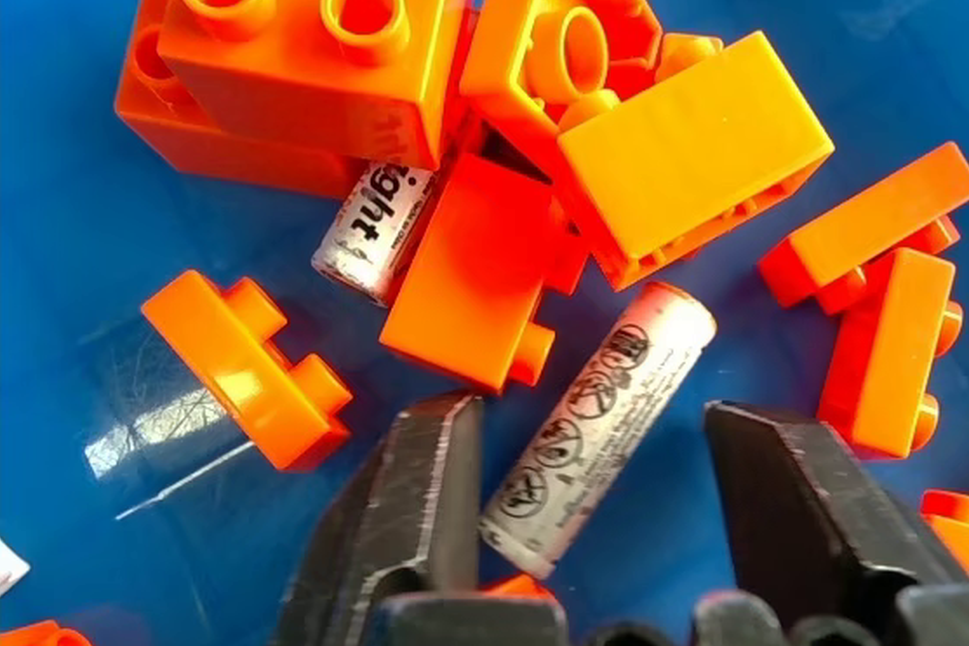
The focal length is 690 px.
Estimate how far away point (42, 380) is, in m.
0.106
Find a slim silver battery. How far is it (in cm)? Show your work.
Position in the image: (599, 427)
Edge pixels: (505, 557), (688, 294)
Size in pixels = √((688 - 505)² + (557 - 294)²) = 320 px
True size ≈ 4.8 cm
Distance from the camera = focal length · true size / size in pixels = 690 · 4.8 / 320 = 10.3 cm
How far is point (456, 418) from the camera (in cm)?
9.3
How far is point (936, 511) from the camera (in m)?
0.104
